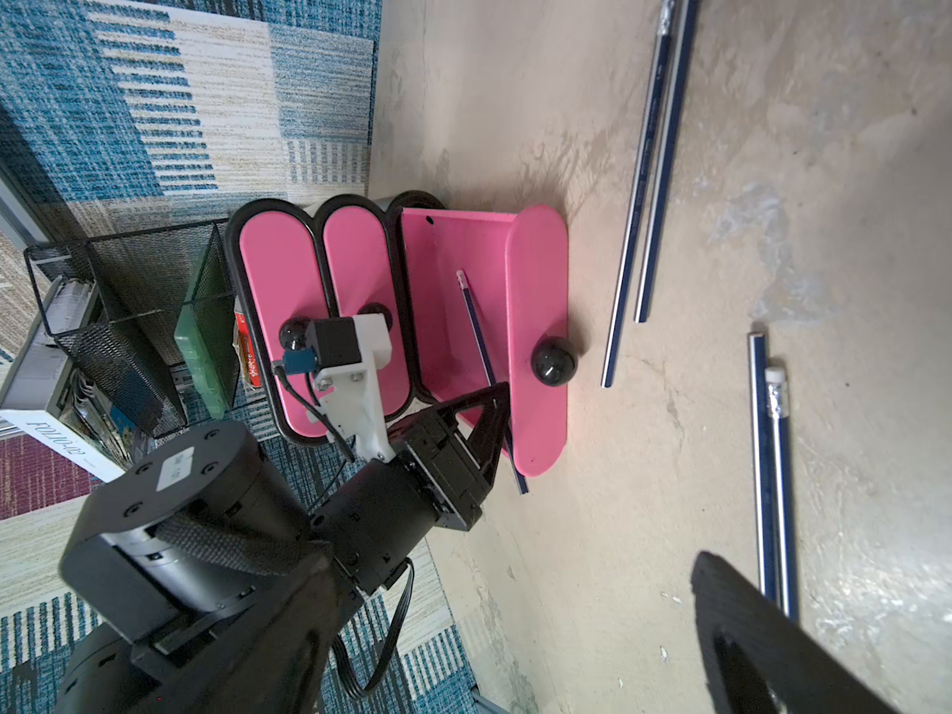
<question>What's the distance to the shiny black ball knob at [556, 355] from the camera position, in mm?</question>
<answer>254 millimeters.</answer>
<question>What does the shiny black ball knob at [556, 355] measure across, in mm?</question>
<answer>30 millimeters.</answer>
